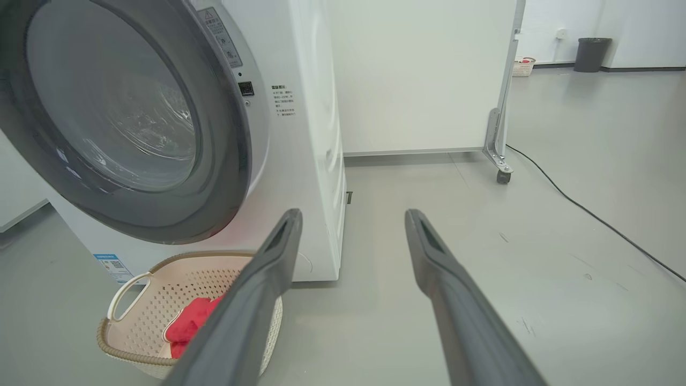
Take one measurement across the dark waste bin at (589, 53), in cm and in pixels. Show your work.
Physical span ~ 23.7 cm
Endpoints: (577, 52), (604, 56)
Span in pixels = sqrt((604 - 577)**2 + (56 - 52)**2) = 27 px
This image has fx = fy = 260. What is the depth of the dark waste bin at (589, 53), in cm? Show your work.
Depth = focal length * physical span / span in pixels = 260 * 23.7 / 27 = 228.2 cm
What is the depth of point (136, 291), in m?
0.631
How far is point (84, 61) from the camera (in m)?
0.388
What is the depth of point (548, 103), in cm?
161.7
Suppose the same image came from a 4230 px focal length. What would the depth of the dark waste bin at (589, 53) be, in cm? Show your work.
Depth = focal length * physical span / span in pixels = 4230 * 23.7 / 27 = 3713.0 cm
